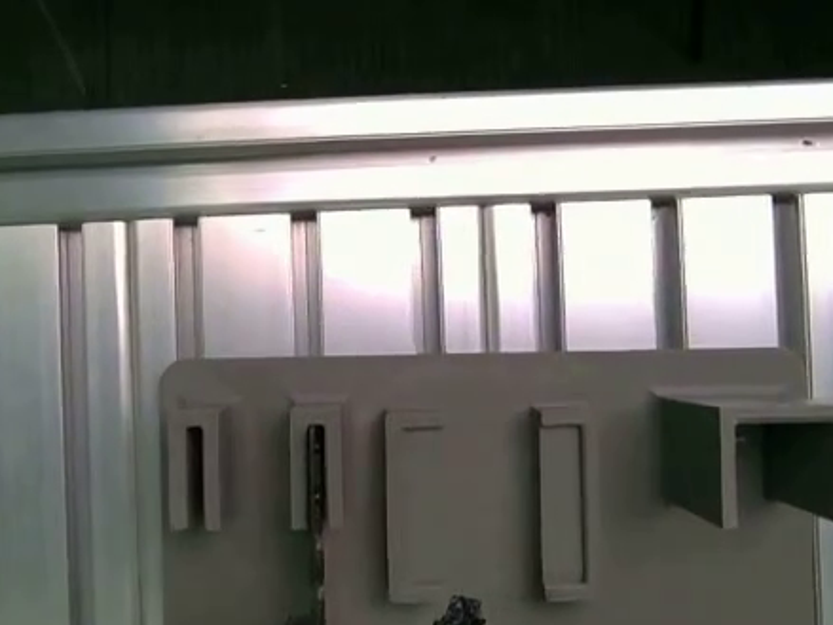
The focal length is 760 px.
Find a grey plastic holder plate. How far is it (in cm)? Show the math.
Pixel: (505, 477)
Endpoints: (165, 567), (814, 555)
Span in the image = √((814 − 165)² + (567 − 555)²) = 649 px
Actual span ≈ 20.9 cm
Depth = focal length × actual span ÷ span in the image = 760 × 20.9 ÷ 649 = 24.5 cm
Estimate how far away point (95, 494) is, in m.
0.251
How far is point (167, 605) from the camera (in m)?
0.244
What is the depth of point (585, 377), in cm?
24.0
